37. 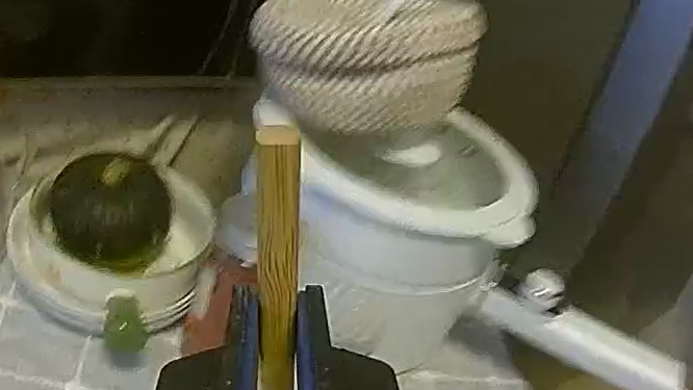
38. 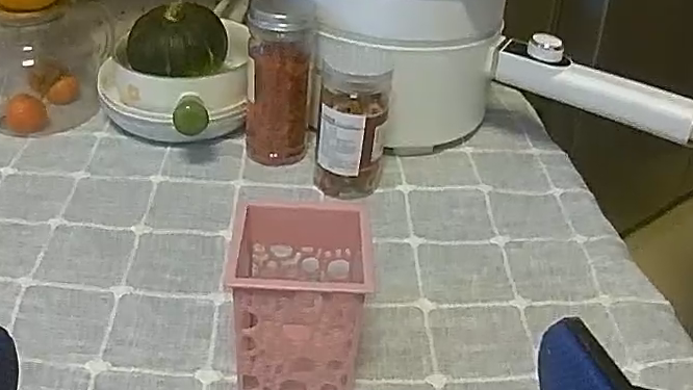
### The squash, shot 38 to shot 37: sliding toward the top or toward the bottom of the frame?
toward the bottom

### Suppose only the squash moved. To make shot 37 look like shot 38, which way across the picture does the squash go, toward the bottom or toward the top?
toward the top

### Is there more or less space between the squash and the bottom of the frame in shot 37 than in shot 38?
less

